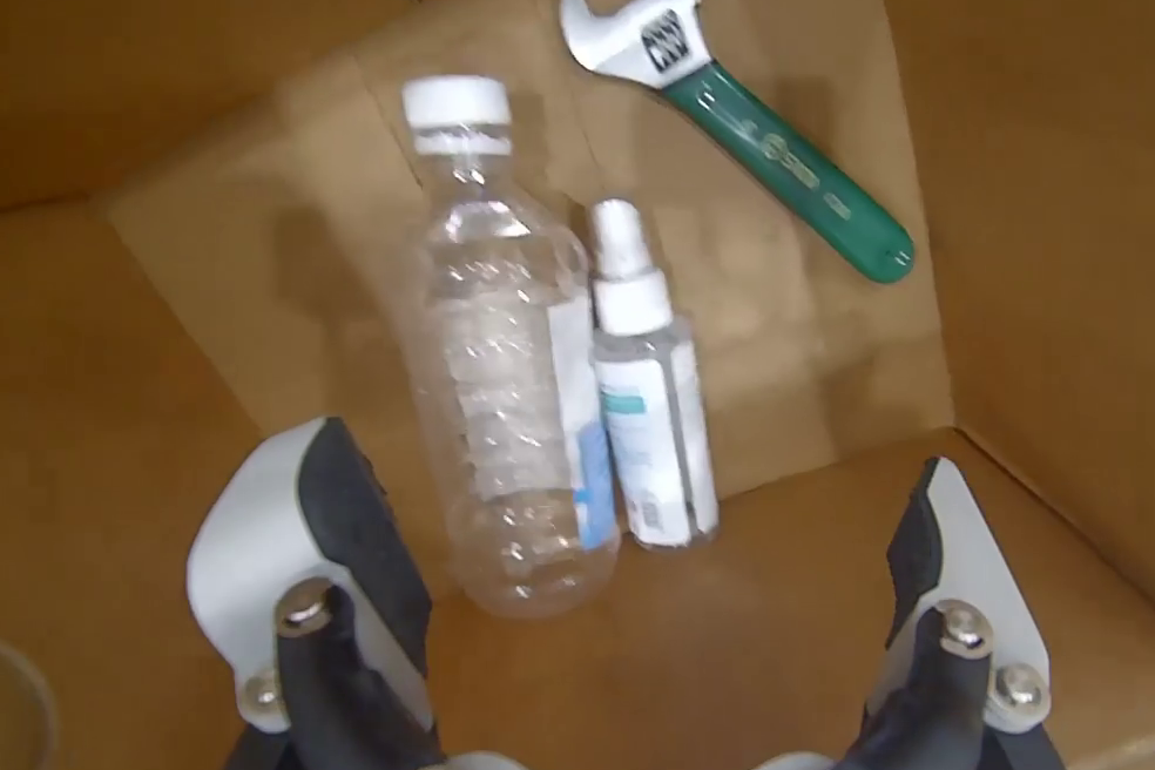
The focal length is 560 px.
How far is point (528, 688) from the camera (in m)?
0.210
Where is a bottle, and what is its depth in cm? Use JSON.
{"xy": [497, 338], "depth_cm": 19.5}
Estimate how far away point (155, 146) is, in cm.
18.1
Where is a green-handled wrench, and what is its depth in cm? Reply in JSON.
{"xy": [653, 45], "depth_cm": 17.6}
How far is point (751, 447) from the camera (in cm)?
24.8
